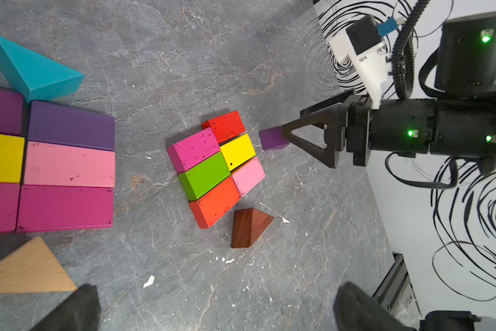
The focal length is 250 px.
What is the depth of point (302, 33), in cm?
61.5
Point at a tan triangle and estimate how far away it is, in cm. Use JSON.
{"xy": [30, 271], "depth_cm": 14.7}
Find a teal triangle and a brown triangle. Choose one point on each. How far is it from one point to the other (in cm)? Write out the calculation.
Teal triangle: at (42, 79), depth ≈ 17.9 cm
Brown triangle: at (252, 221), depth ≈ 28.2 cm
Difference across the image ≈ 20.2 cm
Depth difference = 28.2 − 17.9 = 10.3 cm
Total distance = √(difference across the image² + depth difference²) = √(20.2² + 10.3²) = 22.7 cm
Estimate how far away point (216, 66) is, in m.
0.362
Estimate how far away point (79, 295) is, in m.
0.085
